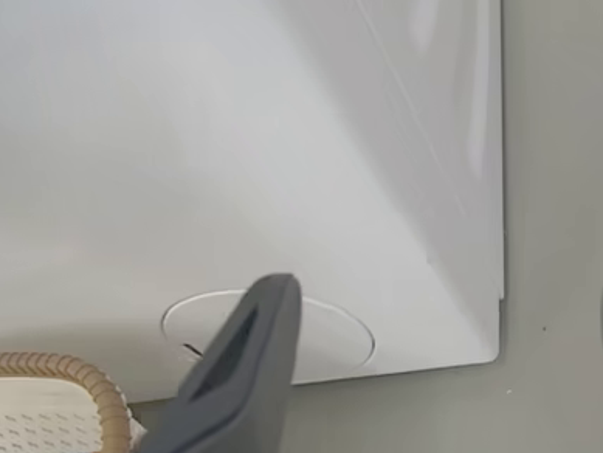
1. What is the depth value of the point at (602, 217)?
approx. 42.8 cm
2. Compare the point at (524, 433) with the point at (410, 98): which one is closer to the camera?
the point at (410, 98)
3. Let me check the distance from the point at (413, 61) to the point at (11, 231).
approx. 18.2 cm
4. The point at (561, 435) and the point at (413, 61): which one is nearer to the camera?
the point at (413, 61)
5. What's the extra depth of the point at (546, 318) beyond the point at (11, 231)?
approx. 7.7 cm
6. Measure the straight-line distance from the point at (602, 217) to the point at (524, 433).
approx. 13.3 cm
